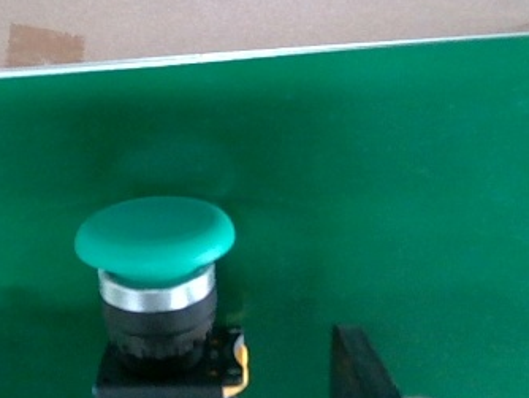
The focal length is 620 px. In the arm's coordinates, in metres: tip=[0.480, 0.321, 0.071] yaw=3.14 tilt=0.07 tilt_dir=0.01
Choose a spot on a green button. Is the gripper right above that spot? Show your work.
Green button: pixel (156, 240)
Going straight down, the gripper lands at: (157, 340)
Error right in the image ≈ 0.002 m
Error up in the image ≈ 0.032 m
Image right, in the arm's axes = (cos(yaw), sin(yaw)) = (cos(3.14), sin(3.14)) = (-1.000, 0.002)
Image up, in the arm's axes = (-sin(yaw), cos(yaw)) = (-0.002, -1.000)
Move = error right × image right + error up × image up = 0.002 × (-1.000, 0.002) + 0.032 × (-0.002, -1.000) = (-0.002, -0.032) m
Goal = tip + move = (0.480, 0.321) + (-0.002, -0.032) = (0.478, 0.289) m
Distance to move = √((-0.002)² + (-0.032)²) = 0.032 m
Lined up (within 0.02 m)? 0.032 ≥ 0.02, so no
